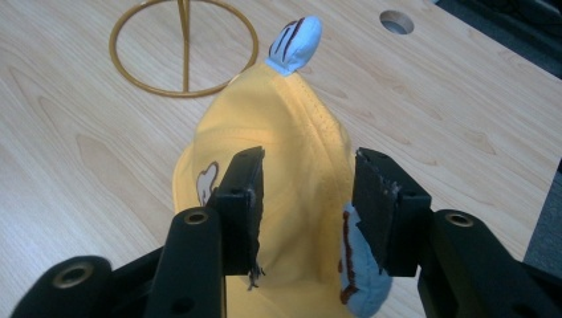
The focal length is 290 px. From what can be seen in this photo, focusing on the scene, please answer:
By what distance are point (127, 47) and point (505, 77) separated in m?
0.47

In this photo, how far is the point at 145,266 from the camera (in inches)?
2.52

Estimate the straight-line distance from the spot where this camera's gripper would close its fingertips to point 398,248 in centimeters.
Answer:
4.6

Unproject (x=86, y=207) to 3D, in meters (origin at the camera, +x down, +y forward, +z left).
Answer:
(0.039, 0.231, 0.157)

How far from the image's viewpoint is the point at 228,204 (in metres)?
0.07

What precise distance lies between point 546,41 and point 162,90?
1944 millimetres

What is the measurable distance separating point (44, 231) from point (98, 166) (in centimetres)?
6.2

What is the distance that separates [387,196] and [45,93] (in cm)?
32.8

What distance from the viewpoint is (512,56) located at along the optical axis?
39.6 centimetres

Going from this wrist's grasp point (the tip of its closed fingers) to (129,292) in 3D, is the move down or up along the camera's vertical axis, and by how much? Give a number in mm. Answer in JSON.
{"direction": "down", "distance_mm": 22}

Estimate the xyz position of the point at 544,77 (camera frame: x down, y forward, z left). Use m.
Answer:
(-0.109, 0.383, -0.353)

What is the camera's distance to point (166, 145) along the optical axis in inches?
10.45

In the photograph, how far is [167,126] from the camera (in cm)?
27.4

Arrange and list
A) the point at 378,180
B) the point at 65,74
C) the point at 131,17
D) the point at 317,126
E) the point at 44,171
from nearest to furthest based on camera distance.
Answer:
the point at 378,180
the point at 317,126
the point at 44,171
the point at 65,74
the point at 131,17

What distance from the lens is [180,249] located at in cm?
5.9

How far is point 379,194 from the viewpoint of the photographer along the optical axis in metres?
0.08

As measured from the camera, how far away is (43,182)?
23.5 cm

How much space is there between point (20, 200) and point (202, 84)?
183 mm

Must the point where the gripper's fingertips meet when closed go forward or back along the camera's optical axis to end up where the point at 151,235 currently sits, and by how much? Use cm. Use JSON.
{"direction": "forward", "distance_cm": 11.6}

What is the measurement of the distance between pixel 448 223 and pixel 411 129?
0.890 ft

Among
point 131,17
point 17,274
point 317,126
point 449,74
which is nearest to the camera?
point 317,126

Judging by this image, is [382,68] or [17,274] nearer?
[17,274]

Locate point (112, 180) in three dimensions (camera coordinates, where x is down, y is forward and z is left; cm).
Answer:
(1.9, 24.3, 14.3)

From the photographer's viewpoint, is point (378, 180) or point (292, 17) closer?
point (378, 180)

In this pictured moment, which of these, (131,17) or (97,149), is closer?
(97,149)

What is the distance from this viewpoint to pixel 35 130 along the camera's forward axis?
0.26 meters

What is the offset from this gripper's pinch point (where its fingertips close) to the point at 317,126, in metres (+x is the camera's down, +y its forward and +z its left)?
(-0.020, 0.006, -0.006)
